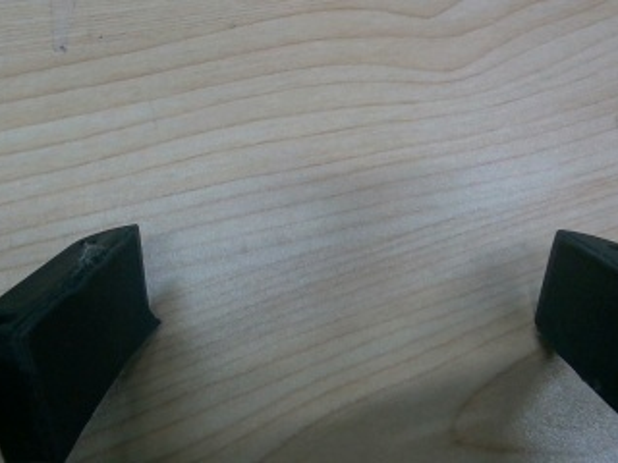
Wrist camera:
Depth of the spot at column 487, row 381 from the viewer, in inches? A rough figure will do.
4 in.

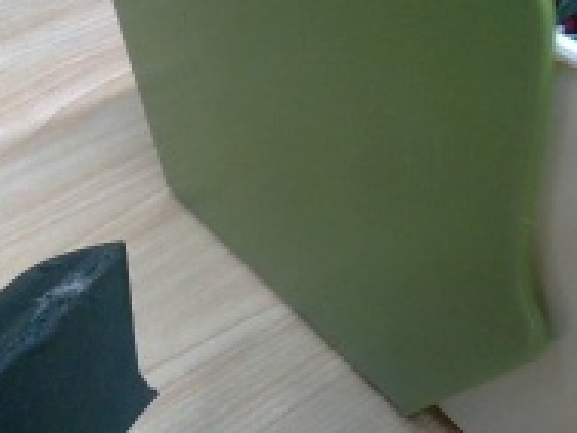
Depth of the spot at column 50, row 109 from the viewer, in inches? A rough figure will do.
11 in.

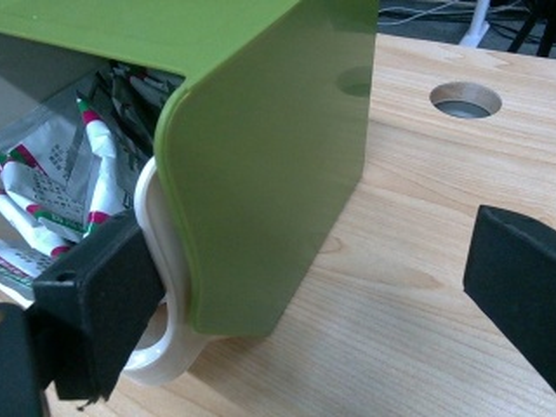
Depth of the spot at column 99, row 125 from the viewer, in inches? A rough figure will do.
6 in.

